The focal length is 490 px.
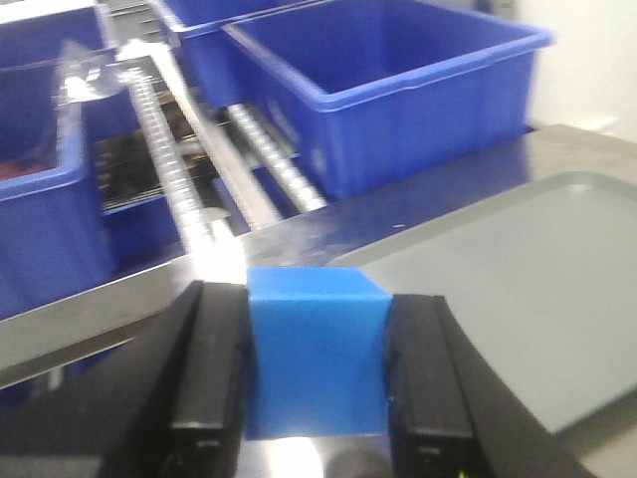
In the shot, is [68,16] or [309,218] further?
[68,16]

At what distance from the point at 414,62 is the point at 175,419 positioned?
0.947 meters

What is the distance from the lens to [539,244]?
483mm

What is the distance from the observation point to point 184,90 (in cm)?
104.6

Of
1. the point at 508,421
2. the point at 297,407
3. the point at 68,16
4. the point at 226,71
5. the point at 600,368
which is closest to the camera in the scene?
the point at 508,421

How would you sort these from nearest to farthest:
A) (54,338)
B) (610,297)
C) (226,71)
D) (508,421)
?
(508,421) < (610,297) < (54,338) < (226,71)

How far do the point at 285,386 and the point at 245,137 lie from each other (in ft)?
2.718

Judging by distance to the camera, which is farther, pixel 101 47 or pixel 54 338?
pixel 101 47

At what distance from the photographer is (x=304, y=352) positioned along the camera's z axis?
0.116 metres

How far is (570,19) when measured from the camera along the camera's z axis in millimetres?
922

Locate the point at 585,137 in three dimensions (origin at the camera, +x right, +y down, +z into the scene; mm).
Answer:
(375, -106, 676)

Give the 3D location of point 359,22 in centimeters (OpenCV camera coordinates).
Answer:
(10.3, -38.6, 99.1)

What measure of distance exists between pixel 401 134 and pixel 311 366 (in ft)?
1.833

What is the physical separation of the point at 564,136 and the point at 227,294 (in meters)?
0.695

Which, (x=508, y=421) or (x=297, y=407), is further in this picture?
(x=297, y=407)

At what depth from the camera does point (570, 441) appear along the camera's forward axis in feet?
1.030

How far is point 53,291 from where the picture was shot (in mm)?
557

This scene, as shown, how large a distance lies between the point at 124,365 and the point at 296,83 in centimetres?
57.9

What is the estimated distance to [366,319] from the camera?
116 millimetres

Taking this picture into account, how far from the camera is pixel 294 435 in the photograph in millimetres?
119

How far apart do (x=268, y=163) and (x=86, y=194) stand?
1.109ft

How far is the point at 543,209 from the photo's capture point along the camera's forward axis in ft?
1.751

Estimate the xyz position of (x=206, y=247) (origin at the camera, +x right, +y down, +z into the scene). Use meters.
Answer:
(-0.132, 0.041, 0.642)
